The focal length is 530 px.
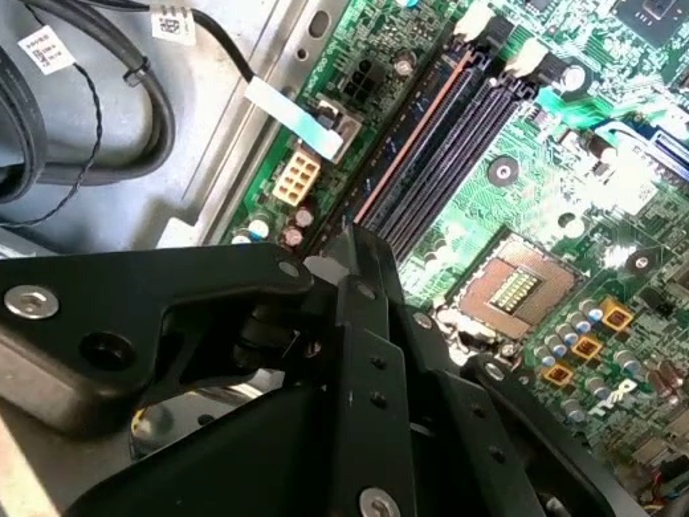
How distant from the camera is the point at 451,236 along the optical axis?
0.21m

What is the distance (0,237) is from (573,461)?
17.4cm

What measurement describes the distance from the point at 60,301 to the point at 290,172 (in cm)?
12.4

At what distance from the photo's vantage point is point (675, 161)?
187 mm

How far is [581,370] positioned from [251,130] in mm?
185

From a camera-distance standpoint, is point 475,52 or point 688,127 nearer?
point 475,52

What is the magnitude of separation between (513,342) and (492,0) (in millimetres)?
140

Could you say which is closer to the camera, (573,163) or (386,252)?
(386,252)

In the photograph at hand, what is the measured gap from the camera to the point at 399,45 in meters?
0.18

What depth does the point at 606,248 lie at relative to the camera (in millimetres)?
215

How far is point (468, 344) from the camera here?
0.23m

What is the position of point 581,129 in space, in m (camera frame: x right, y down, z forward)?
(0.087, -0.047, 0.192)

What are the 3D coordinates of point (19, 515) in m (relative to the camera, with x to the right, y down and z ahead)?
(-0.039, 0.031, 0.061)

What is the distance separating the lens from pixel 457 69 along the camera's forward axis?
14.9 cm

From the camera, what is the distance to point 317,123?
17.1 centimetres

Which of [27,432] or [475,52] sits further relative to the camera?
[475,52]

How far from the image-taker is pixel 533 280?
0.22m
